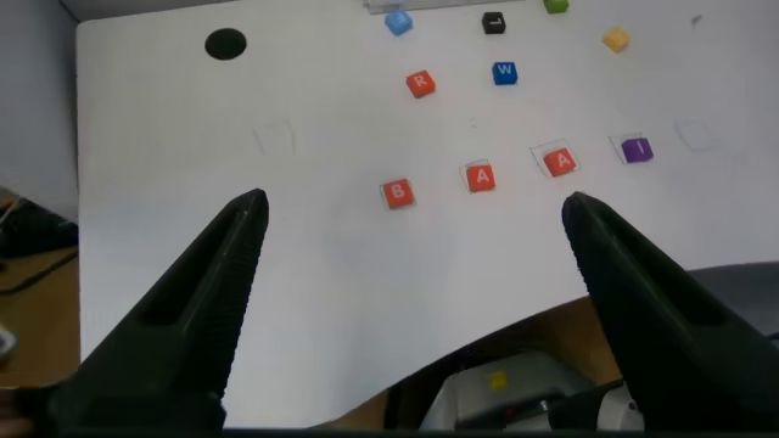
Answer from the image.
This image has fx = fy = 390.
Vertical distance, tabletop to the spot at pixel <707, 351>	38.7 centimeters
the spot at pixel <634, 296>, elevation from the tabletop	37.4 centimeters
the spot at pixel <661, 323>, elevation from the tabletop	38.1 centimeters
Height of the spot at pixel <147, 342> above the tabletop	38.0 centimeters
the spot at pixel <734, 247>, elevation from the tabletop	0.0 centimeters
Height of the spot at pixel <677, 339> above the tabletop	38.3 centimeters
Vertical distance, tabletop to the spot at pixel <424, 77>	1.7 centimeters
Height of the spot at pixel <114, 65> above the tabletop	0.0 centimeters
